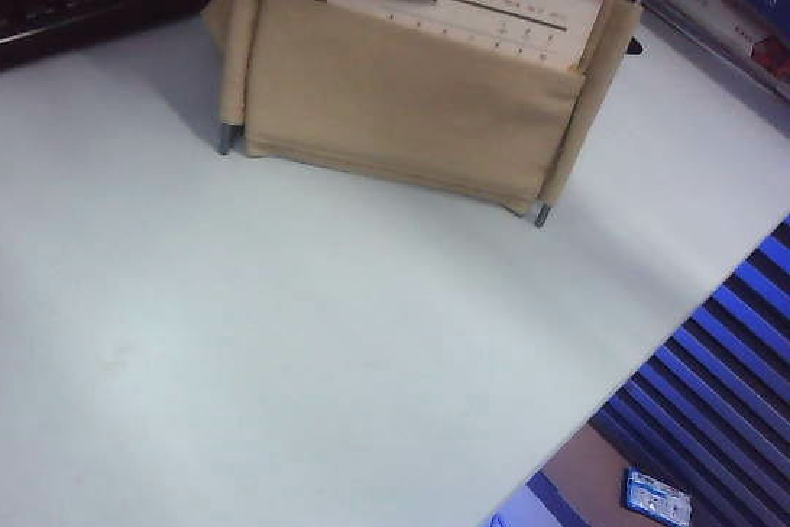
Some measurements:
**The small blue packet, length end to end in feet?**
0.4

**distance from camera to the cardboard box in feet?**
4.1

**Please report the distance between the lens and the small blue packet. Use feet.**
4.1

